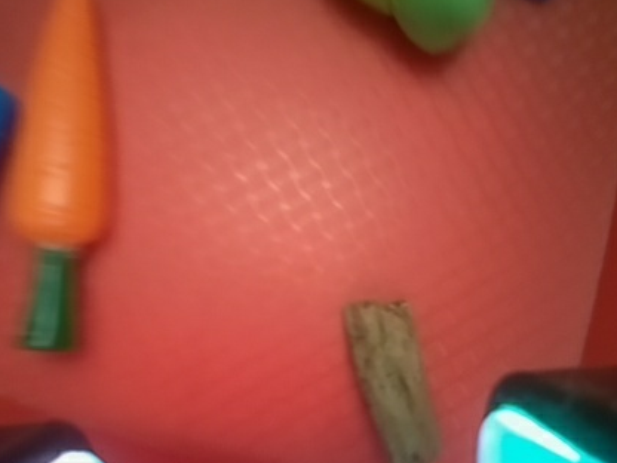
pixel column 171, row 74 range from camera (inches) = 7.3
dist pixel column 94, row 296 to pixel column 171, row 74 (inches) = 3.4
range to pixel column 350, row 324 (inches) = 6.8
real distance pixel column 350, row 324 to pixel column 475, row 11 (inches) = 4.7
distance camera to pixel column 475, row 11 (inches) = 6.9
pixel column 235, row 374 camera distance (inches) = 6.7
